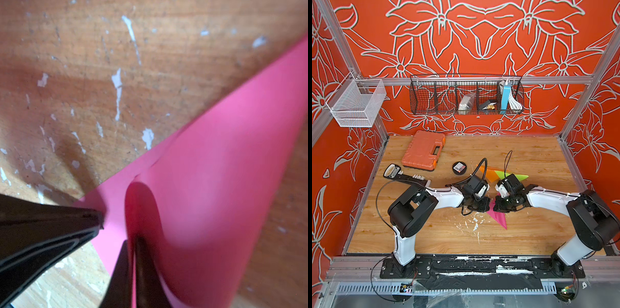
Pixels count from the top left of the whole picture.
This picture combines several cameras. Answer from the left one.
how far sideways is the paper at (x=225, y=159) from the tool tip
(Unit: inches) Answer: right by 1.4 in
